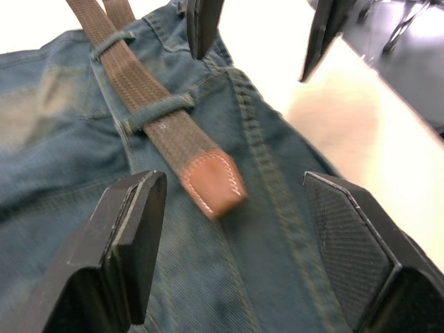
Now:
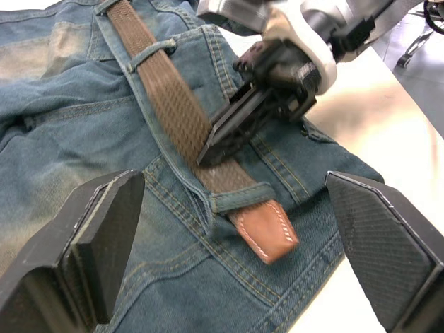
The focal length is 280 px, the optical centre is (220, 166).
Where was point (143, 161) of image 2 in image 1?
hidden
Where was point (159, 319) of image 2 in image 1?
out of view
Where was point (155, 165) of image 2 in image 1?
hidden
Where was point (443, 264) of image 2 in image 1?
on the gripper
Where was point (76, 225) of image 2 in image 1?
on the gripper
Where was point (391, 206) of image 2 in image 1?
on the gripper
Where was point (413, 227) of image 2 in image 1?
on the gripper
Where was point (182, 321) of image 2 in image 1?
out of view
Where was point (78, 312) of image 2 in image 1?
on the gripper
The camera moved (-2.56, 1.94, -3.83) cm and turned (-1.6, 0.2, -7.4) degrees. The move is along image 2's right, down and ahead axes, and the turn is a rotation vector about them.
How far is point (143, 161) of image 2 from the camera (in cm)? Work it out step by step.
In image 1: hidden, so can't triangulate
Depth ~ 24.0 cm
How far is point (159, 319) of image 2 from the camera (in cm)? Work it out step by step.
In image 1: out of view, so can't triangulate
Depth ~ 16.9 cm
